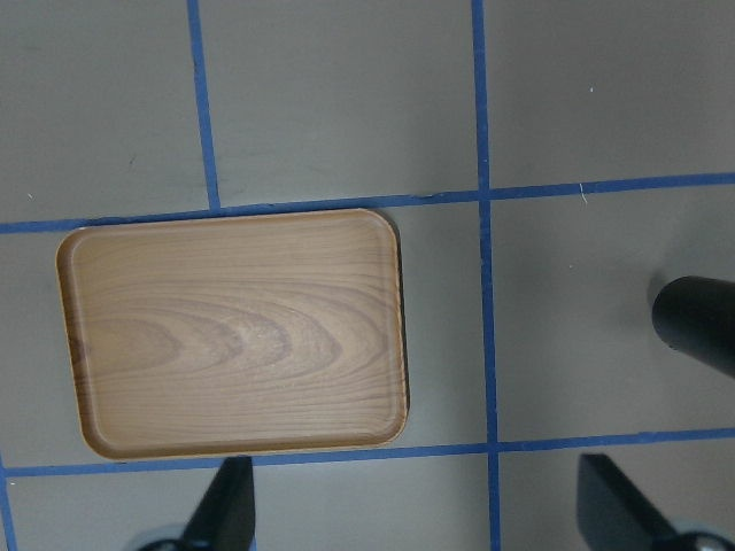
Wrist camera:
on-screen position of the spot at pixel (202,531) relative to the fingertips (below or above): Below.
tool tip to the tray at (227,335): 14.5 inches.
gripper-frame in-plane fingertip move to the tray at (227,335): 5.8 inches left, 1.3 inches down.
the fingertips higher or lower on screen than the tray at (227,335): Lower.
